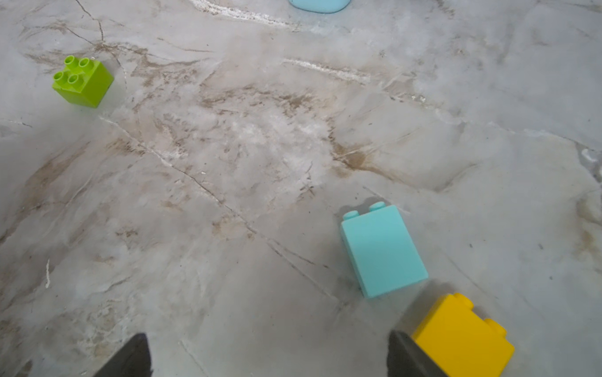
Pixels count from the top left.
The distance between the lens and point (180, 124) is 22 cm.
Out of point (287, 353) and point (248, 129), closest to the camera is point (287, 353).
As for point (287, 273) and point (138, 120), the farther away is point (138, 120).
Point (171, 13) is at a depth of 27 cm.
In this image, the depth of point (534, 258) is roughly 17 cm.
